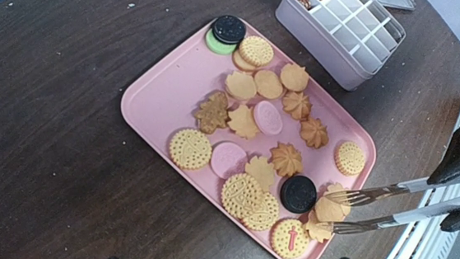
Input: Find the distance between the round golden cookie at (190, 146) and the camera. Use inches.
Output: 12.1 in
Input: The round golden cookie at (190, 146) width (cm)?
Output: 4.6 cm
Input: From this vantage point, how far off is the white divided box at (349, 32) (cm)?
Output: 36.9 cm
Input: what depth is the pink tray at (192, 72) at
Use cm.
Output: 34.9 cm
